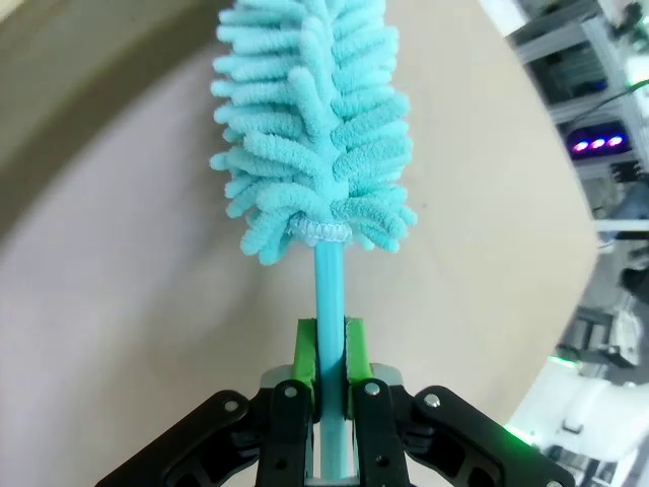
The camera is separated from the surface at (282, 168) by 11.9 cm.
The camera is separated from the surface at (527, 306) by 34.4 cm.
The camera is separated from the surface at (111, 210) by 18.7 cm.
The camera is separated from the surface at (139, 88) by 18.9 cm.
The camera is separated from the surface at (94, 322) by 18.4 cm.
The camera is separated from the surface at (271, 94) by 11.6 cm.
